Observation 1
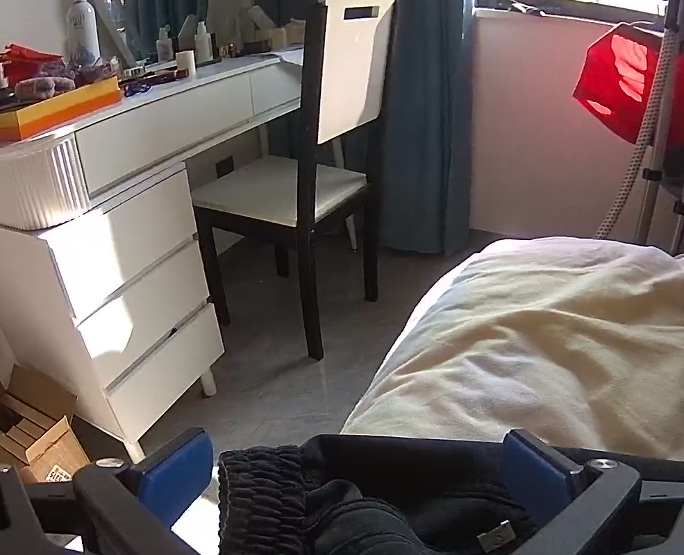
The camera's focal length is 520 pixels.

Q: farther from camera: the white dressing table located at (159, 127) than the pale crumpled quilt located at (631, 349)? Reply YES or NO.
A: YES
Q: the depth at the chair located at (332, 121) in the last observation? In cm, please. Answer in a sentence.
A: From the lens, the chair located at (332, 121) in the last observation is about 124 centimetres away.
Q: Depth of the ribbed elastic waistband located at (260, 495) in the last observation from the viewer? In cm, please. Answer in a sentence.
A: The distance from the camera to the ribbed elastic waistband located at (260, 495) in the last observation is 29 centimetres.
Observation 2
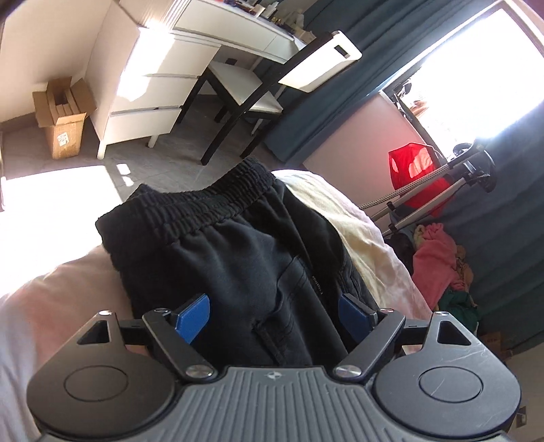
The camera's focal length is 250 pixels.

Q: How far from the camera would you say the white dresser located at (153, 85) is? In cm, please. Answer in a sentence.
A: The distance between the lens and the white dresser located at (153, 85) is 78 centimetres.
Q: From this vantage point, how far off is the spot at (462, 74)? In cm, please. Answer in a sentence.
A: In this image, the depth of the spot at (462, 74) is roughly 113 centimetres.
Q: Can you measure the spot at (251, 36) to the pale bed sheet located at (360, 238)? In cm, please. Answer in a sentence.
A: distance from the spot at (251, 36) to the pale bed sheet located at (360, 238) is roughly 101 centimetres
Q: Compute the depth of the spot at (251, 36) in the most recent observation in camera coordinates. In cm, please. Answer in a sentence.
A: The estimated depth of the spot at (251, 36) in the most recent observation from the camera is 86 centimetres.
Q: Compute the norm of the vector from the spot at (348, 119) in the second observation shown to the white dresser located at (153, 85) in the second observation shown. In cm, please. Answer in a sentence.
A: Between the spot at (348, 119) in the second observation shown and the white dresser located at (153, 85) in the second observation shown, the distance is 131 centimetres.
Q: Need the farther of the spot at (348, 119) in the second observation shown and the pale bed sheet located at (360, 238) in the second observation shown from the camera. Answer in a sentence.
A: For the spot at (348, 119) in the second observation shown versus the pale bed sheet located at (360, 238) in the second observation shown, the deeper object is the spot at (348, 119) in the second observation shown.
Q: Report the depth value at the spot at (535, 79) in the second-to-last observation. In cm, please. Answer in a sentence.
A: Looking through the camera, the spot at (535, 79) in the second-to-last observation is about 159 centimetres away.
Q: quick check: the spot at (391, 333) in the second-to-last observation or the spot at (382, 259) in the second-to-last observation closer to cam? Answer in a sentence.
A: Of the spot at (382, 259) in the second-to-last observation and the spot at (391, 333) in the second-to-last observation, the one nearer the lens is the spot at (391, 333) in the second-to-last observation.
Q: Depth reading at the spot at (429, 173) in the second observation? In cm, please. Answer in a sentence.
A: The spot at (429, 173) in the second observation sits 100 centimetres from the camera.
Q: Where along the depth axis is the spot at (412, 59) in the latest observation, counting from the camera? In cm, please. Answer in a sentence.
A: The spot at (412, 59) in the latest observation appears at a camera distance of 114 centimetres.
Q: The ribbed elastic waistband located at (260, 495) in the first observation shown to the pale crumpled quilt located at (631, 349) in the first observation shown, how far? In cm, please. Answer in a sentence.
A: The 3D distance between the ribbed elastic waistband located at (260, 495) in the first observation shown and the pale crumpled quilt located at (631, 349) in the first observation shown comes to 34 centimetres.
